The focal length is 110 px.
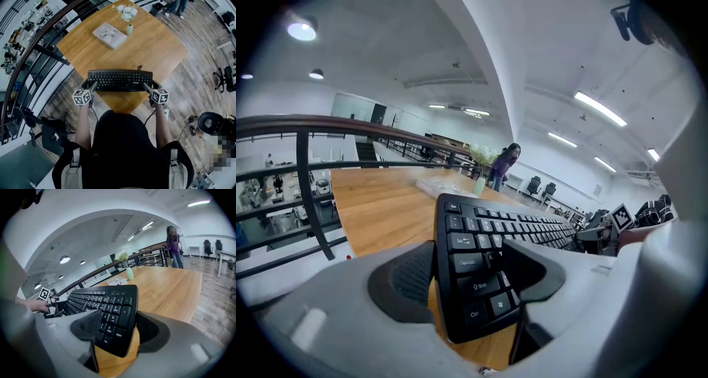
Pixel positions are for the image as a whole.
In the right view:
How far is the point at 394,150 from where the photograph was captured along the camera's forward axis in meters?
3.872

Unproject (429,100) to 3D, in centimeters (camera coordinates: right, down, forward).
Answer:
(-244.6, -503.5, 526.1)

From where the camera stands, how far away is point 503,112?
226.2cm

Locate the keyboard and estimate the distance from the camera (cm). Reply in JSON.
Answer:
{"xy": [487, 251], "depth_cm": 9.4}

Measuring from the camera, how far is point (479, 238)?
97mm

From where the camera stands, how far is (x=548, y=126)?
3.855 meters

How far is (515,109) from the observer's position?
2.746 meters

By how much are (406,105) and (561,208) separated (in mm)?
8671

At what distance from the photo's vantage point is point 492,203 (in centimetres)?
12.8

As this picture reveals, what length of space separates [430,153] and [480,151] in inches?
121.39

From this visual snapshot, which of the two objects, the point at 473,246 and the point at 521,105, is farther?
the point at 521,105

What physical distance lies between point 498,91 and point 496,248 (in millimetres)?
2254

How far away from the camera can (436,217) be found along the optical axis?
10.0cm

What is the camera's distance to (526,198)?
15.868 feet

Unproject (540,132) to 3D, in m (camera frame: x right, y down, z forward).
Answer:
(3.322, -2.686, 4.525)

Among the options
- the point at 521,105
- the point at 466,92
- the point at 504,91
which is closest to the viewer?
the point at 504,91

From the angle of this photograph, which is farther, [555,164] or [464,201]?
[555,164]

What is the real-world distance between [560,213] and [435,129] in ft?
25.262
